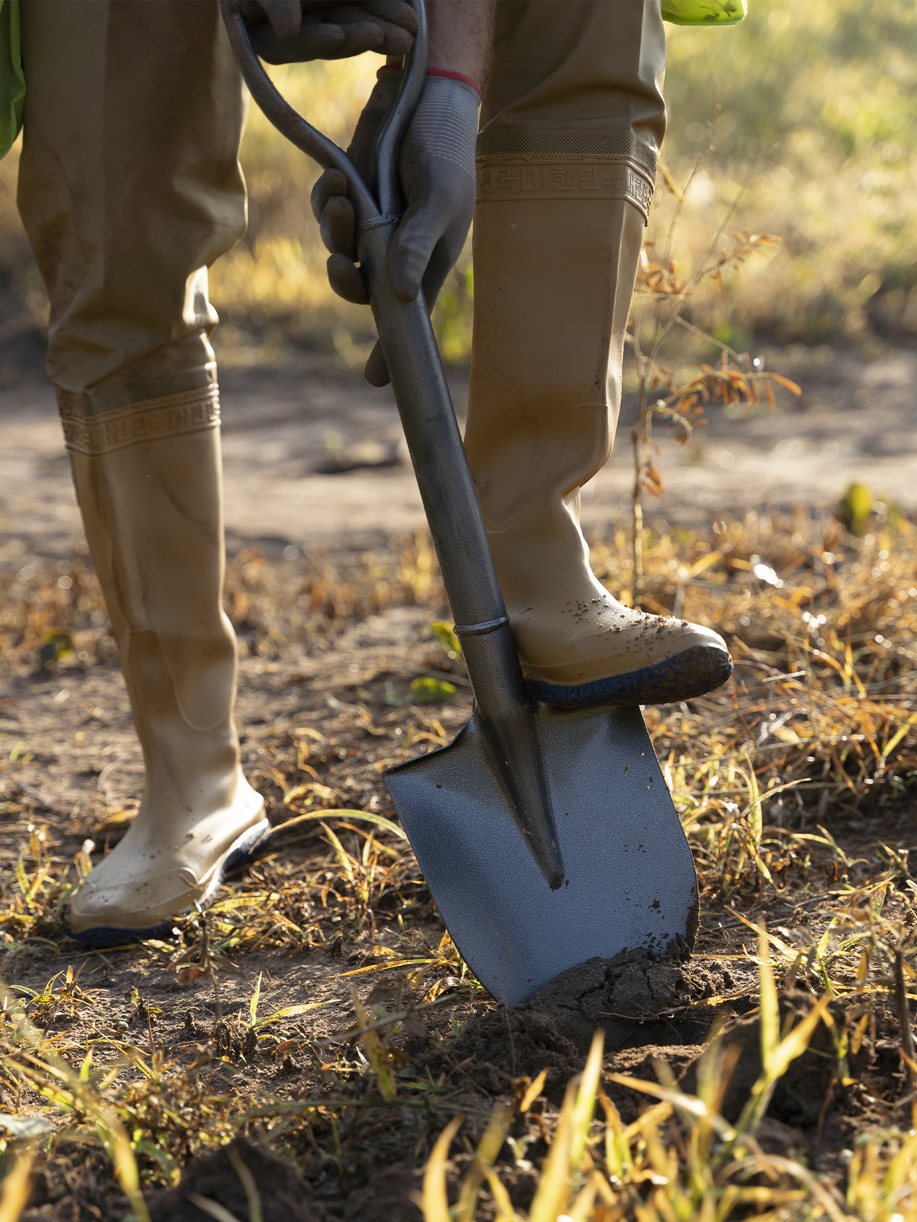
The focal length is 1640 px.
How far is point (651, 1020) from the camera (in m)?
1.076
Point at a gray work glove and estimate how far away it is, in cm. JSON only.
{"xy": [419, 188], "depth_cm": 112.8}
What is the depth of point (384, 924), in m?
1.290
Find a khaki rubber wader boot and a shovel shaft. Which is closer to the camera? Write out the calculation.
Khaki rubber wader boot: pixel (164, 657), depth ~ 136.3 cm
Shovel shaft: pixel (461, 555), depth ~ 118.0 cm
Compare the depths: 118.0 < 136.3
Closer to the camera: shovel shaft
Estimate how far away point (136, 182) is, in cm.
125.5
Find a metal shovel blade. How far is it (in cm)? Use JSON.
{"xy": [593, 849], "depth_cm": 116.9}
